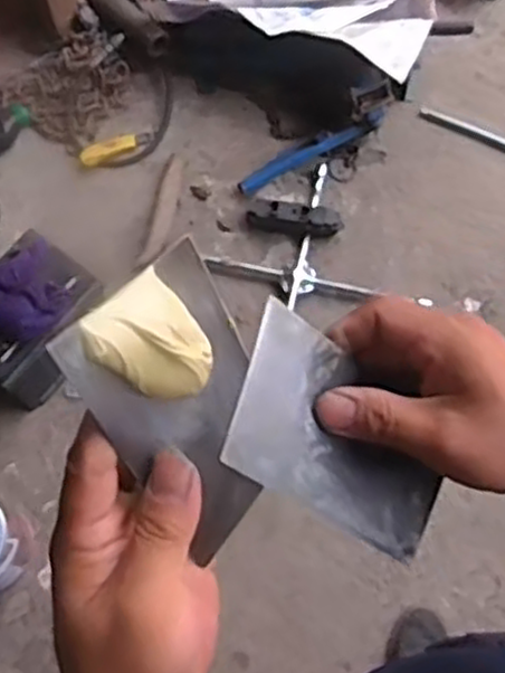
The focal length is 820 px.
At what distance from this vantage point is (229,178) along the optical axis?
63.32 inches

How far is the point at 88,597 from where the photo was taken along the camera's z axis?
301 mm

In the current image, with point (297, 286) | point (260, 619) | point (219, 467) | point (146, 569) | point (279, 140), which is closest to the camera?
point (146, 569)

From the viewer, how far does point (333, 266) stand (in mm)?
1561

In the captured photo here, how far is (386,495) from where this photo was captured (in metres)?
0.396

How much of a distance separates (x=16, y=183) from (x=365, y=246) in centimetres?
69.4

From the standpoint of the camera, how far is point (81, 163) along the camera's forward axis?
157.9 centimetres

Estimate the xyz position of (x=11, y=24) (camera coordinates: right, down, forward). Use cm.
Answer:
(-47.4, -61.3, 159.6)

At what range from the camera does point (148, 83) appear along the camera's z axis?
1.669 metres

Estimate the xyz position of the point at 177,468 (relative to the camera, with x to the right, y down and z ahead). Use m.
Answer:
(-0.029, 0.050, 0.307)

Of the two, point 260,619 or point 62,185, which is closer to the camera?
point 260,619

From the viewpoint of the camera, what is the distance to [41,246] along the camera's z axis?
1.357 metres

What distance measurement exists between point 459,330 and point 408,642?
42.12 inches

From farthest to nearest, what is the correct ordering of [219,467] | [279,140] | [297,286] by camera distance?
[279,140], [297,286], [219,467]

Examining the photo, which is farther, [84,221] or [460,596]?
[84,221]

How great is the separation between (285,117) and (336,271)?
332 mm

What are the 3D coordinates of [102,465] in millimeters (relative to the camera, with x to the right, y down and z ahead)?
(-55, 48, 299)

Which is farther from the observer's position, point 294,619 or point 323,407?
point 294,619

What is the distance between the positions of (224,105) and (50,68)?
35.9 centimetres

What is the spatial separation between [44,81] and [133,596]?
1536 millimetres

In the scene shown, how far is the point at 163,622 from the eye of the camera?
0.988 feet

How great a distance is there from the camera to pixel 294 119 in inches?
63.93

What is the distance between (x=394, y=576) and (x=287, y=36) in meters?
0.959
